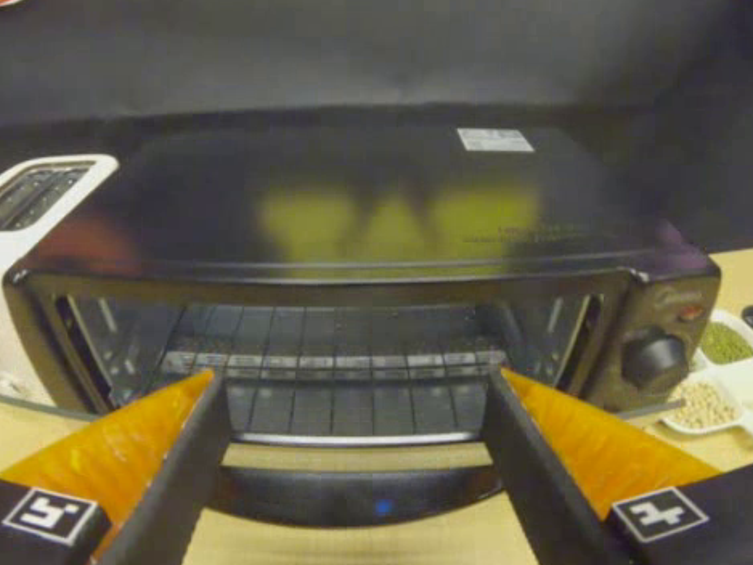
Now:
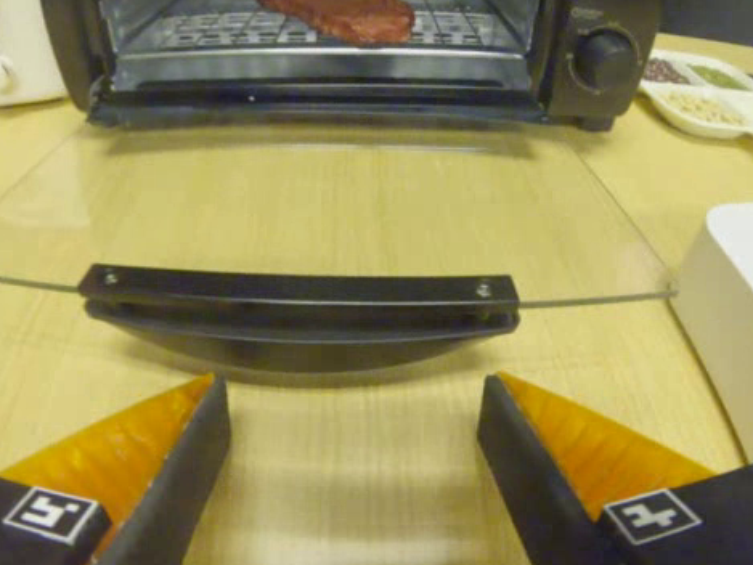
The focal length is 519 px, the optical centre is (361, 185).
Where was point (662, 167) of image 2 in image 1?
hidden
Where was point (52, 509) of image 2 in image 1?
on the gripper
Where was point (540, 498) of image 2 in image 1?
on the gripper
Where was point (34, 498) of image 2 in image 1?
on the gripper
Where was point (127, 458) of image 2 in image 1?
on the gripper
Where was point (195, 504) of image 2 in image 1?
on the gripper
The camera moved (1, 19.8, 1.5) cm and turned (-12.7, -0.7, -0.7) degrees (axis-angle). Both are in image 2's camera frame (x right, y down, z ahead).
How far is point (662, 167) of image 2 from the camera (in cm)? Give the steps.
Match in image 1: hidden, so can't triangulate
Estimated depth ≈ 28.3 cm
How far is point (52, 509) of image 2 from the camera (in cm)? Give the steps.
Match in image 1: it moves with the camera, so can't triangulate
Estimated depth ≈ 6.1 cm
